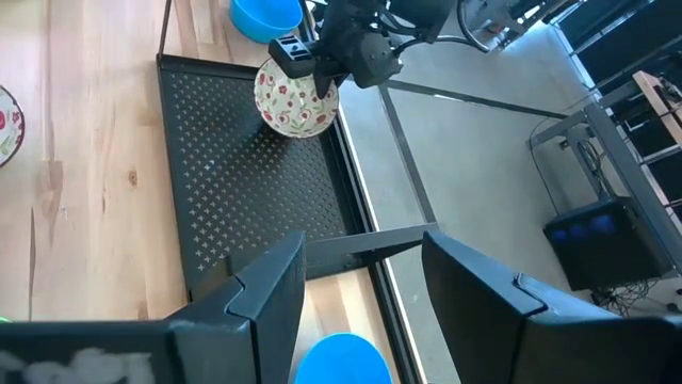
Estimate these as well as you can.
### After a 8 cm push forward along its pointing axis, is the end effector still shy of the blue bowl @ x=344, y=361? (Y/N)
Y

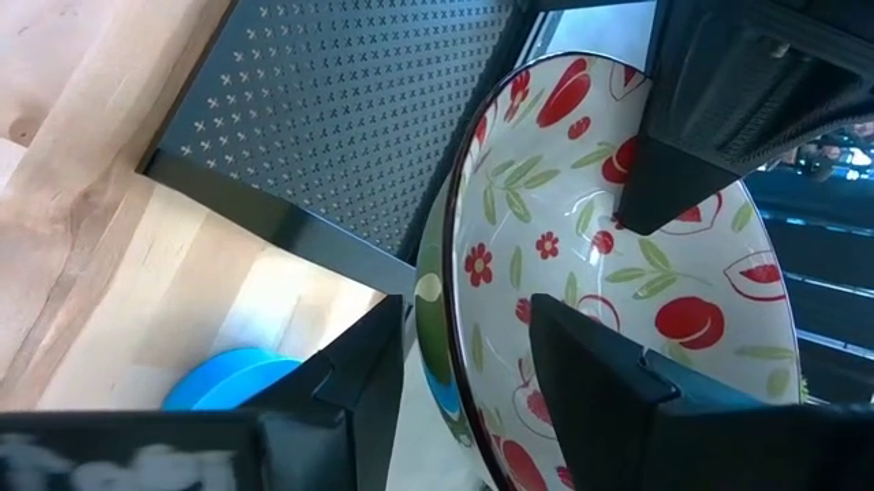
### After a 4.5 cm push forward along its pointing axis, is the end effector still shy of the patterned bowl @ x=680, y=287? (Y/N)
N

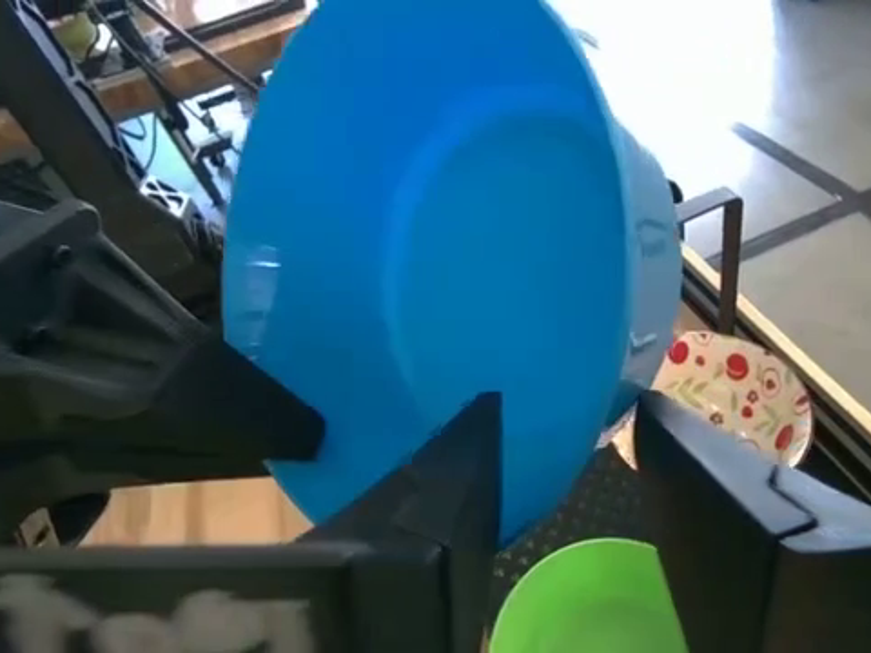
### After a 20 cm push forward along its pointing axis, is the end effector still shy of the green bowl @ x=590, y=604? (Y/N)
N

